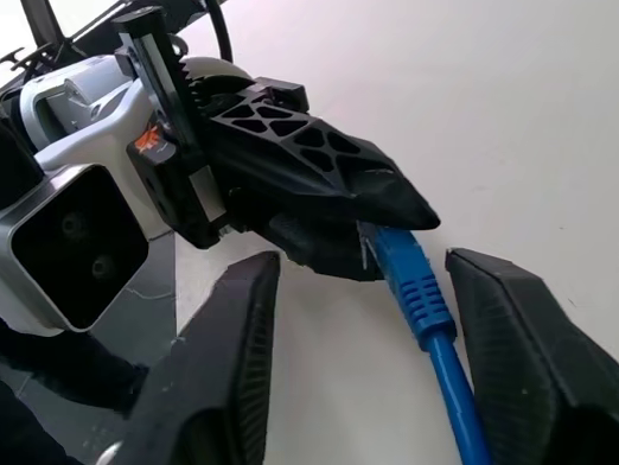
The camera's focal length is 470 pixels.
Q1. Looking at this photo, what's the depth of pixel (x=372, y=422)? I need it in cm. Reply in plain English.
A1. The depth of pixel (x=372, y=422) is 16.7 centimeters.

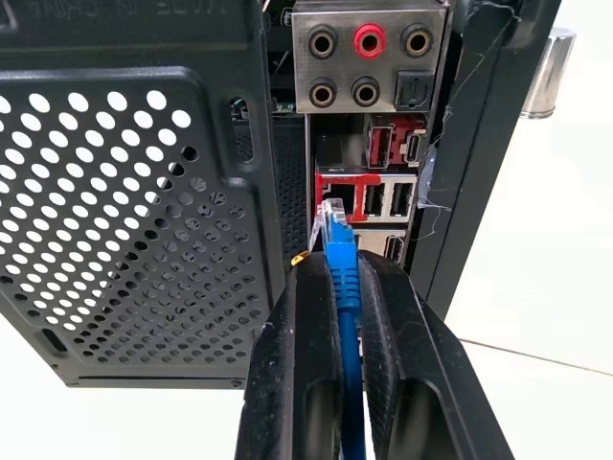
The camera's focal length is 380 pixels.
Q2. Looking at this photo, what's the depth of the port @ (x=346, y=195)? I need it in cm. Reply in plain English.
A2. The depth of the port @ (x=346, y=195) is 12.4 centimeters.

